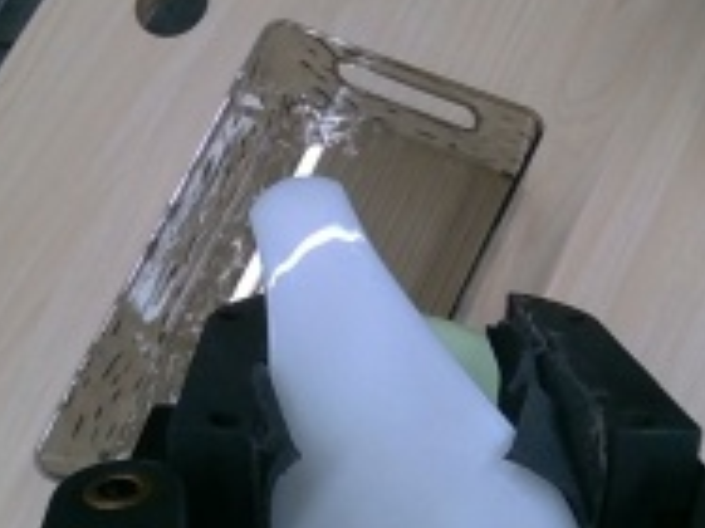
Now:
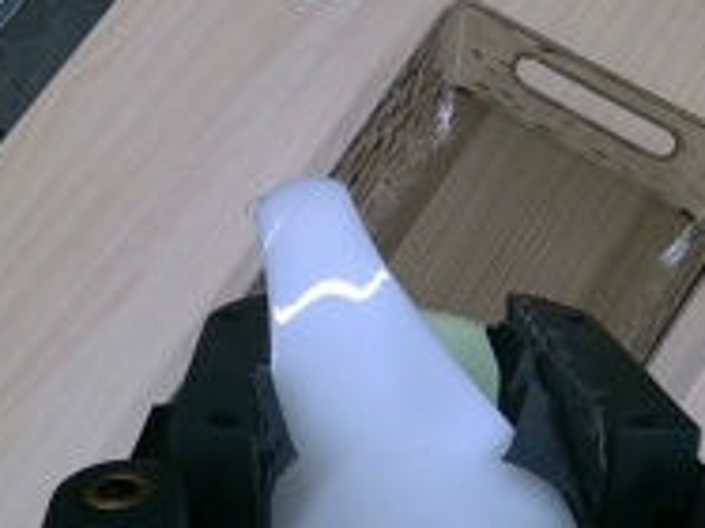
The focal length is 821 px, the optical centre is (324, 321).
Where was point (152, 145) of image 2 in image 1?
[47, 182]
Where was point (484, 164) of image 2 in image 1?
[333, 157]
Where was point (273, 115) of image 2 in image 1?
[148, 142]
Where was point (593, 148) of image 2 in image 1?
[420, 131]
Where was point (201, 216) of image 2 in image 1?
[96, 238]
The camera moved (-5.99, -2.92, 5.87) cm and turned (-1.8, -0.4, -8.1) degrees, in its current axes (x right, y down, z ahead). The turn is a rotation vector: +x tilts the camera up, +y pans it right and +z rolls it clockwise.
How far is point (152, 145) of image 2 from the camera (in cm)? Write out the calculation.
Match in image 1: (47, 182)
Lens distortion: small
With the camera's turn undone = (47, 182) rotated by (1.8, 0.4, 8.1) degrees = (76, 118)
Disparity in x = 76 - 152 = -76 px
Pixels from centre = 76 - 324 = -248 px
Depth = (focal length * move right - pixels from centre * move ahead) / disparity = (821 * (-5.99) - (-248) * 5.87) / (-76) = (-4917.79 - (-1455.76)) / (-76) = -3462.03 / (-76) = 45.6 cm
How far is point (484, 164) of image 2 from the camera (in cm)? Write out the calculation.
Match in image 1: (333, 157)
Lens distortion: small
With the camera's turn undone = (333, 157) rotated by (1.8, 0.4, 8.1) degrees = (364, 133)
Disparity in x = 364 - 484 = -120 px
Pixels from centre = 364 - 324 = 40 px
Depth = (focal length * move right - pixels from centre * move ahead) / disparity = (821 * (-5.99) - 40 * 5.87) / (-120) = (-4917.79 - 234.8) / (-120) = -5152.59 / (-120) = 42.9 cm
